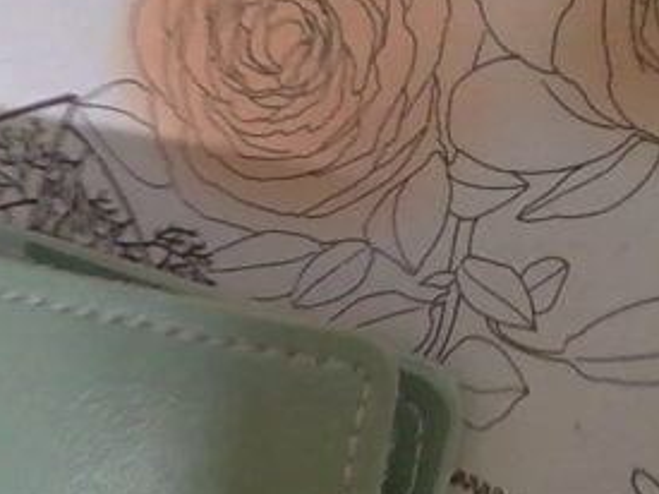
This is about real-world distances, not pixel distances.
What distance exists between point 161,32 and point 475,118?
0.123 ft

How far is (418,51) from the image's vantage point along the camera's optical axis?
3.91 inches

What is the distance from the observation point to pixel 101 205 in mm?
115

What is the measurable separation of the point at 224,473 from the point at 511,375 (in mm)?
32

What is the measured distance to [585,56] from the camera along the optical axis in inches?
3.71

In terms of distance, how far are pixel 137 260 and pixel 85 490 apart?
1.20 inches

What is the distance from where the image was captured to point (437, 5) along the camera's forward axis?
0.098m

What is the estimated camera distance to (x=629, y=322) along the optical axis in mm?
96

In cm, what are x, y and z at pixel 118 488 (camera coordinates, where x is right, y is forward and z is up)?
(-2.2, 9.4, -2.5)

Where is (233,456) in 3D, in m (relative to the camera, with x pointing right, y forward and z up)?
(-0.009, 0.090, -0.021)

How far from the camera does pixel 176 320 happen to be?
90 millimetres

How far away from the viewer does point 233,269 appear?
10.9cm

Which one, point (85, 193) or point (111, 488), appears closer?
point (111, 488)

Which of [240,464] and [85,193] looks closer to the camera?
[240,464]

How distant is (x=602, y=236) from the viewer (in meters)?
0.096

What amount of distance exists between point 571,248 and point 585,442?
0.020 m

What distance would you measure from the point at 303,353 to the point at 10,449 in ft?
0.118

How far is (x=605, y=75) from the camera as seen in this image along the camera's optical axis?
0.094 metres

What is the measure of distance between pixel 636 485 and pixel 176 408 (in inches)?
1.82

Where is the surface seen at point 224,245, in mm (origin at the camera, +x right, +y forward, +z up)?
(-12, 109, 0)
